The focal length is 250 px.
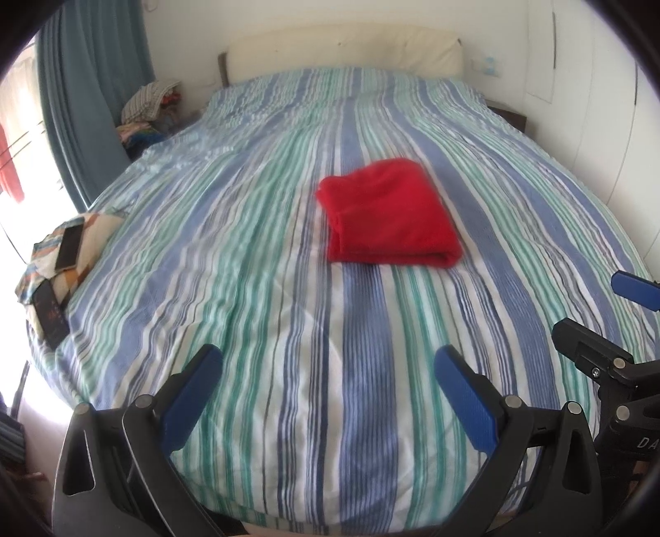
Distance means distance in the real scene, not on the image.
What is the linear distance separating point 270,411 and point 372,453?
0.101 metres

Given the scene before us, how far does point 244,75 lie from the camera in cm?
133.9

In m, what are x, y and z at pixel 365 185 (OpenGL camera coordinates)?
(0.065, 0.147, -0.405)

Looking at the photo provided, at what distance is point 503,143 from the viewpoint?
0.589 m

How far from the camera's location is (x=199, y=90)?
154.5cm

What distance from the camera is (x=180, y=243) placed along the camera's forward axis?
401 mm

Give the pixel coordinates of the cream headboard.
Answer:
[342,46]

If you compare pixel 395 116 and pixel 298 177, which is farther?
pixel 395 116

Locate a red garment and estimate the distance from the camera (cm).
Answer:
[388, 215], 35.4 cm

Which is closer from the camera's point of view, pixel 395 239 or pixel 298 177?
pixel 395 239

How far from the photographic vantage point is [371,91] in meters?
1.118

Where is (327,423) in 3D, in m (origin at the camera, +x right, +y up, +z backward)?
(0.001, -0.133, -0.200)

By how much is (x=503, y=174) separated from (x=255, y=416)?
2.058 ft

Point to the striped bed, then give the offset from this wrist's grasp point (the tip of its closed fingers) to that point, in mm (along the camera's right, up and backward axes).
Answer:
[256,256], offset (-98, 58, -220)

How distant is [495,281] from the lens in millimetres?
281

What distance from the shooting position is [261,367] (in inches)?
9.51

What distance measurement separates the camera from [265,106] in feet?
3.824

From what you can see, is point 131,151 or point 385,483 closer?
point 385,483

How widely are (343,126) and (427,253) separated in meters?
0.646

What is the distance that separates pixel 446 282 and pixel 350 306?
12.3cm

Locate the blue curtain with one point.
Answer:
(91, 95)
